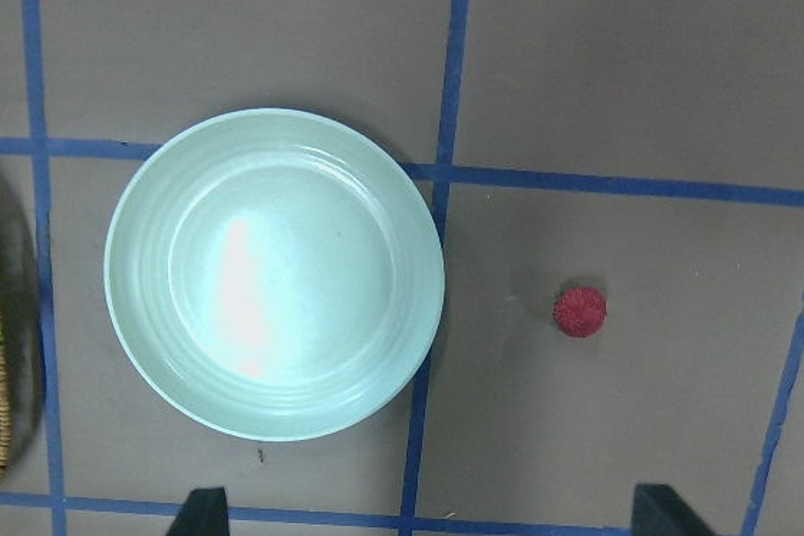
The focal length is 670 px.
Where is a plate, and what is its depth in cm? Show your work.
Pixel: (274, 276)
Endpoints: (153, 154), (394, 395)
Size in the image = sqrt((394 - 153)^2 + (395 - 154)^2) = 341 px
True size ≈ 19.7 cm
Distance = focal length * true size / size in the image = 670 * 19.7 / 341 = 38.7 cm
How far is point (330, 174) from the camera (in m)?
0.395
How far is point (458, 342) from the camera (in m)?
0.433
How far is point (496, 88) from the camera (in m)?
0.390
